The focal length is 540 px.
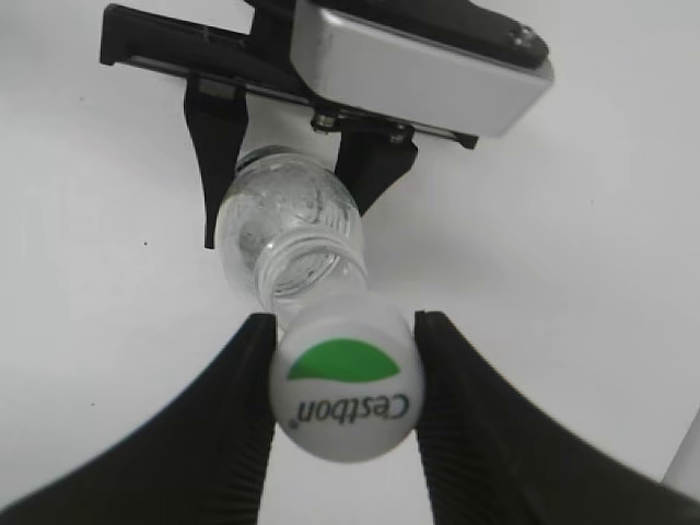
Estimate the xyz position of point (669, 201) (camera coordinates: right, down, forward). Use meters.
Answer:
(0.224, -0.029, 0.382)

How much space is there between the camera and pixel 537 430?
75 millimetres

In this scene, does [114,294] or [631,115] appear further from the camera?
[631,115]

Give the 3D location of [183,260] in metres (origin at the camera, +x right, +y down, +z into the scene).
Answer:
(-0.096, 0.010, 0.304)

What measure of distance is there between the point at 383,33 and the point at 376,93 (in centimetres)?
1.8

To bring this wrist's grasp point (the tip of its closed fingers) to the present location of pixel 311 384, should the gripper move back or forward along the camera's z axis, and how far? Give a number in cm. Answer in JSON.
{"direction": "back", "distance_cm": 2.0}

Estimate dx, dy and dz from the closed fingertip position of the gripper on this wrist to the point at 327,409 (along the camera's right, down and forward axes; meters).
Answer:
(-0.004, 0.006, -0.019)

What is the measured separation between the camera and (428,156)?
0.33 metres

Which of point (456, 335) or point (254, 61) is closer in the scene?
point (456, 335)

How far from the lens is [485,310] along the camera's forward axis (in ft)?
1.19

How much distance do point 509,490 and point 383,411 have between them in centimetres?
4.3

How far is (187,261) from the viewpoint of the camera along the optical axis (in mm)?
304

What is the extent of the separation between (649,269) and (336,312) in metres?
0.36

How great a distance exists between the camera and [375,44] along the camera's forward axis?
14.0 cm

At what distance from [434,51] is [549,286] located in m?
0.27

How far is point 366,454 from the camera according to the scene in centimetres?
10.5

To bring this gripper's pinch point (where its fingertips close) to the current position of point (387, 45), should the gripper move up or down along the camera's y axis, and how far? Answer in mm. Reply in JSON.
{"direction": "up", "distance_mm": 77}

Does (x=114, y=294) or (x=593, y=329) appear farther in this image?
(x=593, y=329)

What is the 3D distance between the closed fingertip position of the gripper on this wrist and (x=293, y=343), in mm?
22

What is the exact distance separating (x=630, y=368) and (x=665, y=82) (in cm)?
20.4

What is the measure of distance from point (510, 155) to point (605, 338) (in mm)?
156

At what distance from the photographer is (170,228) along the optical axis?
298 mm

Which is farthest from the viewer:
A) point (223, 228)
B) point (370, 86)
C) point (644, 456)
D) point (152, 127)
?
point (644, 456)

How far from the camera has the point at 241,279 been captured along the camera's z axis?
20.0cm

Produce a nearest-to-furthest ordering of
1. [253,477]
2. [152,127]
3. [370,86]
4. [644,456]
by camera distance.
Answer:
[253,477], [370,86], [152,127], [644,456]

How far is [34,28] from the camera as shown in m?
0.26

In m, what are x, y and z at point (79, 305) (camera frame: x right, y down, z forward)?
(-0.148, 0.034, 0.294)
